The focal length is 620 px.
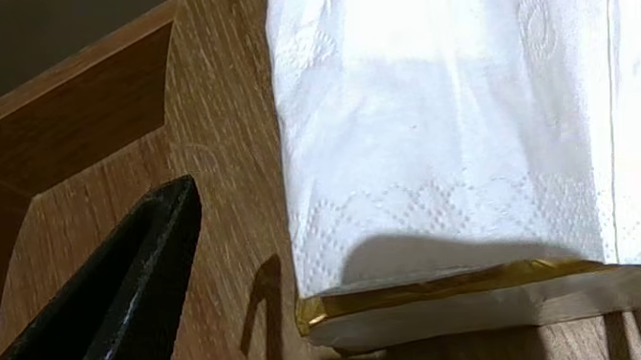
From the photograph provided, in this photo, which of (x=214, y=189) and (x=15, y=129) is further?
(x=15, y=129)

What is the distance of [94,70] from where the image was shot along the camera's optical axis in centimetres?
31.1

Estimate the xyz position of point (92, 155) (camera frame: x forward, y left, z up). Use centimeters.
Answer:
(36.5, 13.0, 1.3)

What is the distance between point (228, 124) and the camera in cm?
22.2

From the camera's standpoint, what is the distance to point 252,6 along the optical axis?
0.782ft

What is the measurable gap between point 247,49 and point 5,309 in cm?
23.1

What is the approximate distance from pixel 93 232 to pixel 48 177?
45 mm

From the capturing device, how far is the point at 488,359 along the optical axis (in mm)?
167

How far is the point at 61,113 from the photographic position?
0.33m

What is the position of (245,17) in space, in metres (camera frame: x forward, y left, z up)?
(0.238, 0.028, 0.060)

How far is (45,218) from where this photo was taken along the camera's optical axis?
37.3 centimetres

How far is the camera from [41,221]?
37.3 centimetres

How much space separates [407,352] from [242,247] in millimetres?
64

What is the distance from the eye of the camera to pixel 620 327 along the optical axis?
0.525 feet

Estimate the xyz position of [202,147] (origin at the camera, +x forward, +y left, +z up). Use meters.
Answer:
(0.222, 0.041, 0.011)

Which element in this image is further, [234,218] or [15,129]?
[15,129]

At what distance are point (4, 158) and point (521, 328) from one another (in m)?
0.29

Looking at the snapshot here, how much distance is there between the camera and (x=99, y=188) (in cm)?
36.6

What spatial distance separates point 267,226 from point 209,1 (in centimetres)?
9.8

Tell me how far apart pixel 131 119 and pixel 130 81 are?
32 millimetres
